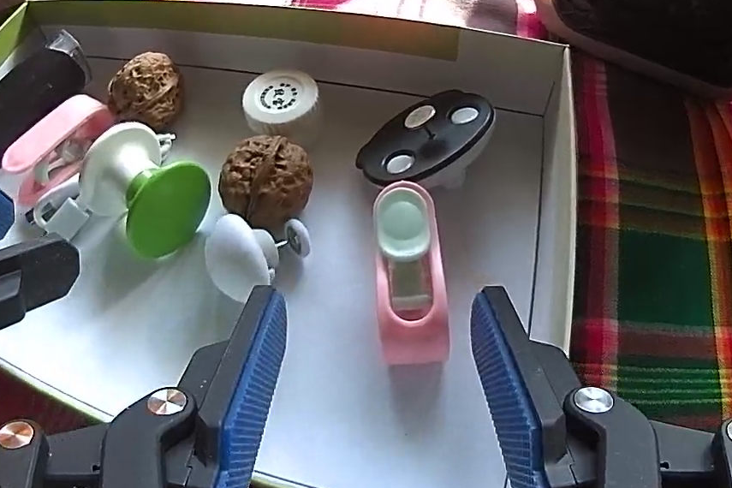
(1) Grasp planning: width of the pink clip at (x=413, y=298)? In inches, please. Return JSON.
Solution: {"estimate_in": 0.7}
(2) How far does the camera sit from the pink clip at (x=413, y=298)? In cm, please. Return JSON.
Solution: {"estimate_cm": 13.0}
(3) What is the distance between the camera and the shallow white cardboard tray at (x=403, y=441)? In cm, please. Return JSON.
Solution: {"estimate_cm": 12.4}
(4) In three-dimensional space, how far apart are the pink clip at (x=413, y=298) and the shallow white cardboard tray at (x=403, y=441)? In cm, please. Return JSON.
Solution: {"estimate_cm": 3.9}
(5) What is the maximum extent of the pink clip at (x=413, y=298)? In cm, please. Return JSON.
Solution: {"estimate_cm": 5.0}
